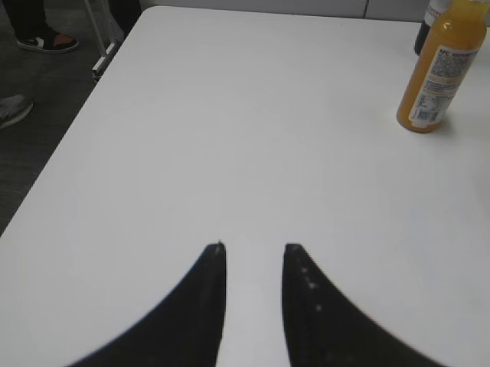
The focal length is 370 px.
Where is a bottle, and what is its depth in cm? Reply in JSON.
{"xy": [458, 32], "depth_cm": 38.2}
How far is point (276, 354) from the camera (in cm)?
32.3
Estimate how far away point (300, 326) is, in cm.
8.9
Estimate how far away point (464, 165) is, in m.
0.447
